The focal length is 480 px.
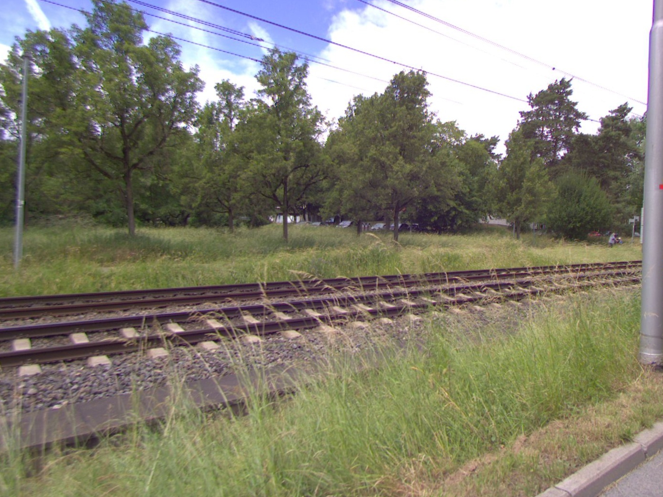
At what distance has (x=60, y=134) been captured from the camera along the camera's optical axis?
17180 millimetres

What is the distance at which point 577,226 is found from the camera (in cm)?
4357

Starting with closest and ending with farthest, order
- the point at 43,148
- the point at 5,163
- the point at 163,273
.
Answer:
1. the point at 163,273
2. the point at 43,148
3. the point at 5,163

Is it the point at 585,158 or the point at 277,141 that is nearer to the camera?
the point at 277,141

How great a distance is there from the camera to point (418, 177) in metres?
28.7

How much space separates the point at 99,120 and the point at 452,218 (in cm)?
3879

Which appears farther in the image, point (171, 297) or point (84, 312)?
point (171, 297)

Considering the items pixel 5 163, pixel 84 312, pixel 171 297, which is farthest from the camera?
pixel 5 163

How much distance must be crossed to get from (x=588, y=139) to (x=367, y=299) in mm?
42764

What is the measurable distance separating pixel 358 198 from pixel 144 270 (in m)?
15.3

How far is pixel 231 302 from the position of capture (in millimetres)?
10165

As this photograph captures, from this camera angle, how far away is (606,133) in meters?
43.2

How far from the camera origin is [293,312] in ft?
29.4

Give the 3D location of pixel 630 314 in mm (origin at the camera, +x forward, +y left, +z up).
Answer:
(5783, -3826, -814)

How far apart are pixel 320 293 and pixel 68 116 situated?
479 inches

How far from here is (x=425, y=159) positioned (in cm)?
2617

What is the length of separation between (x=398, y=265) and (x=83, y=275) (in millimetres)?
11381

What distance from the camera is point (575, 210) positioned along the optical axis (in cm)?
4240

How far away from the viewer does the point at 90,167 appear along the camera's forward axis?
20.7m

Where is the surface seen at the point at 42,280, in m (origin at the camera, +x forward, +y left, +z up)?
(12.92, 7.31, -0.77)

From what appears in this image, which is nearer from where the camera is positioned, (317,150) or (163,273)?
(163,273)

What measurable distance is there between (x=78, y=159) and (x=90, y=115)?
14.7ft

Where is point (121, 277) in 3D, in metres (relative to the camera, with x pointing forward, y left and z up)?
(14.11, 5.89, -0.79)
